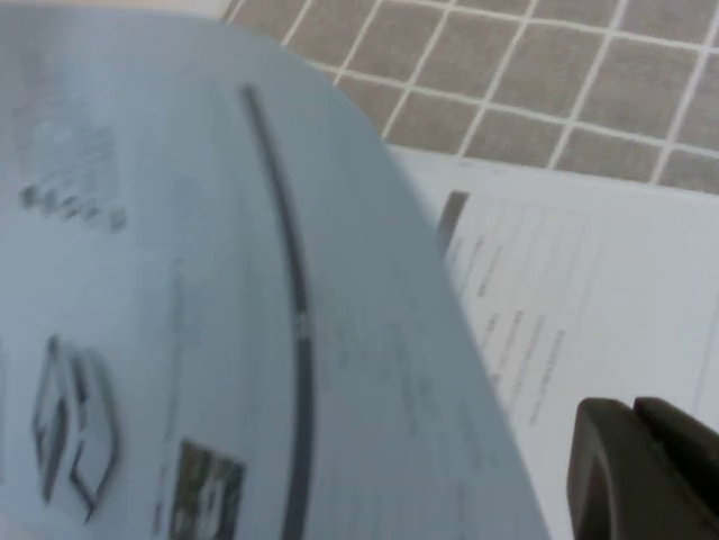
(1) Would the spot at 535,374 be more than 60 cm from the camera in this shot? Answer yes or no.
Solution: No.
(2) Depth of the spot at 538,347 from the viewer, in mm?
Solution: ~255 mm.
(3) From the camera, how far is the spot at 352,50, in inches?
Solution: ~15.1 in.
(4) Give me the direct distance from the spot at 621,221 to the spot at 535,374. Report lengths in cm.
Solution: ~7.6 cm.
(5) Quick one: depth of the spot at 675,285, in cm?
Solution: ~25.4 cm.
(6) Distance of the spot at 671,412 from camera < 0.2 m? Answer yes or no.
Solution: Yes.
